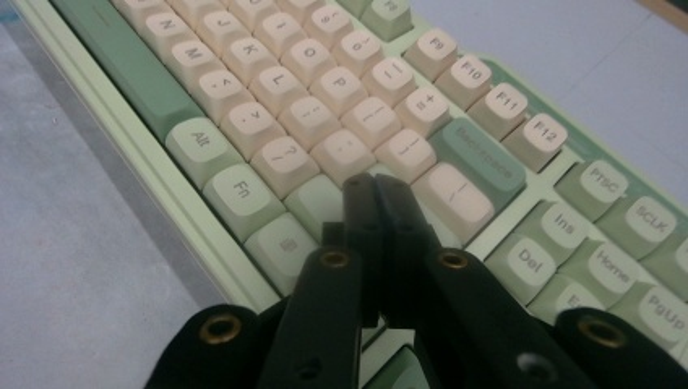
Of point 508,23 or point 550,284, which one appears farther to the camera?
point 508,23

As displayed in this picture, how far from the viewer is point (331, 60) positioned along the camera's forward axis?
142 millimetres

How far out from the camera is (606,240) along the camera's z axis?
123 millimetres

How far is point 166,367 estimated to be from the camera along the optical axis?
0.169 ft

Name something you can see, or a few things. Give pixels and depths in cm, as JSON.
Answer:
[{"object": "keys", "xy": [284, 80], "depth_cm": 13.4}]

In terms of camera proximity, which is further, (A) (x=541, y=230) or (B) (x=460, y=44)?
(B) (x=460, y=44)

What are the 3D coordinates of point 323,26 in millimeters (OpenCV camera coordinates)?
(-8, -71, 148)

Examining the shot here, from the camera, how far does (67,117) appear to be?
143 mm

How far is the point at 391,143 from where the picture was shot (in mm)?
128

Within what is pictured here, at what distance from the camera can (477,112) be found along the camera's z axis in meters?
0.14

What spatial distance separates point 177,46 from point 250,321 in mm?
116

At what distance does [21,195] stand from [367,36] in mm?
143

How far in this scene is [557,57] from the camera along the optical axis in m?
0.23

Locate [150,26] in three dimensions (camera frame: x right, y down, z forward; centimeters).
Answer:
(-7.5, -6.5, 13.6)

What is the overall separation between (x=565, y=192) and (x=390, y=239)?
90mm

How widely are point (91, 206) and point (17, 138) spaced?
0.04 metres

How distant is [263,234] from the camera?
0.10 m
